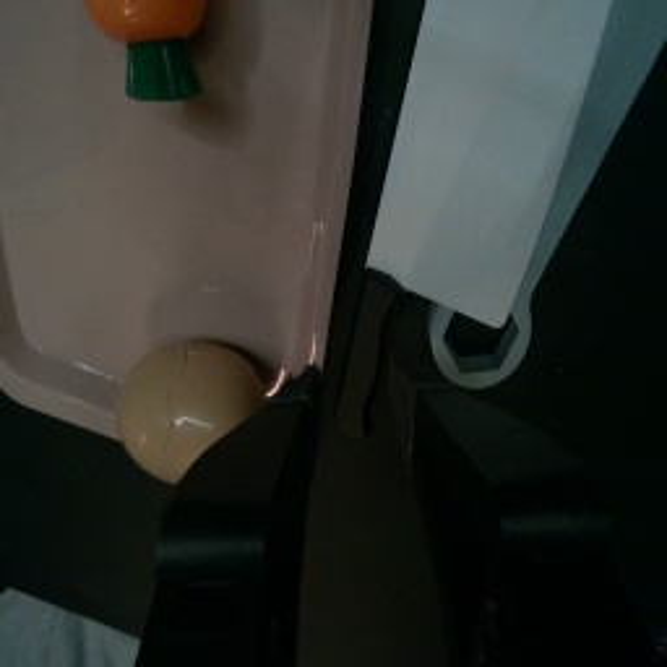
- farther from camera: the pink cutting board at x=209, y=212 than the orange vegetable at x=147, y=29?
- Yes.
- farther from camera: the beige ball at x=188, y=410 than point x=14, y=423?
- No.
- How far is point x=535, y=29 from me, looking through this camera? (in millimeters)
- Around 118 mm.
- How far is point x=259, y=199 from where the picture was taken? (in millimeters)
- Around 138 mm.
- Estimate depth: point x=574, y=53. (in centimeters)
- Around 11.9 cm.
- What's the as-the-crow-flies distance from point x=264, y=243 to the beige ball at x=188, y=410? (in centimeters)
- Around 5.0 cm.
